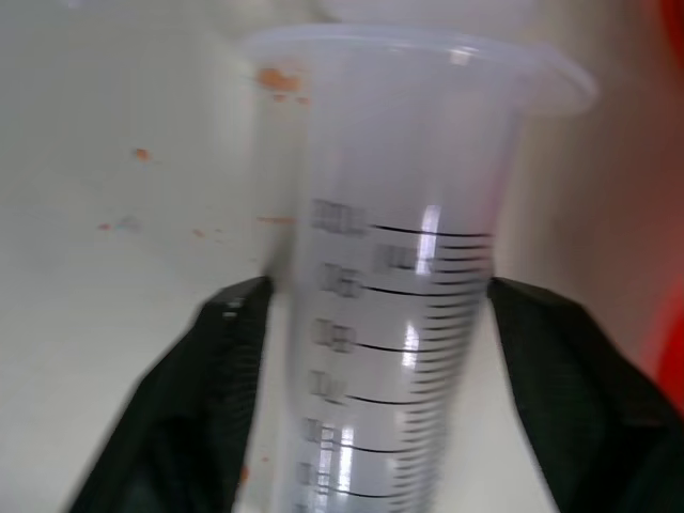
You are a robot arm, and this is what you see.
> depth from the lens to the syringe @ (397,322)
8.3 cm
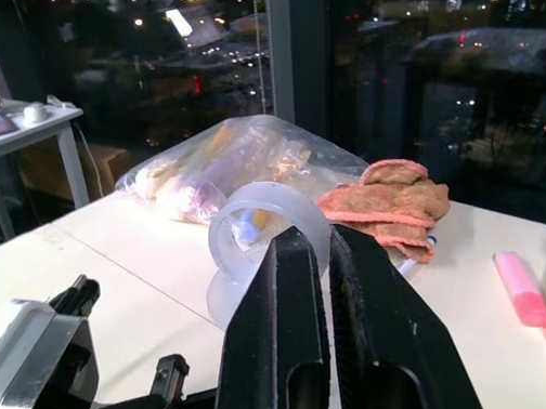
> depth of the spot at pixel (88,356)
14.1 cm
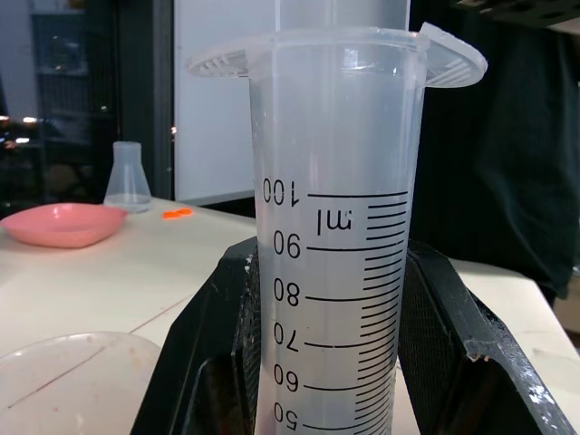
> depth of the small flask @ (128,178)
71.7 cm
